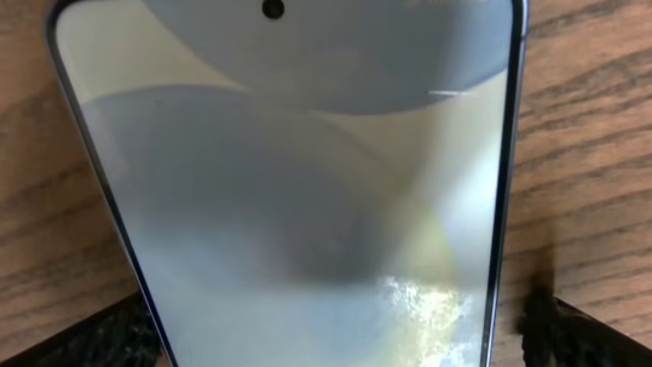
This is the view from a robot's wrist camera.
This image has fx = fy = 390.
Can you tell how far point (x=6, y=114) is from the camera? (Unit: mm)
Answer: It's roughly 80 millimeters from the lens.
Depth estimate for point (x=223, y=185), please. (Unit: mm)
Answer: Around 75 millimeters.
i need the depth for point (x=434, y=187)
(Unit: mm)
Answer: Estimated at 72 millimeters.
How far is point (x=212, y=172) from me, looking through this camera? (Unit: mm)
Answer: Estimated at 74 millimeters.
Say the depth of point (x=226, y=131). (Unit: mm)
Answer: It's roughly 70 millimeters from the lens.
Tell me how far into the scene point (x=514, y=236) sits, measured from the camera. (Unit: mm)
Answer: That's 84 millimeters.
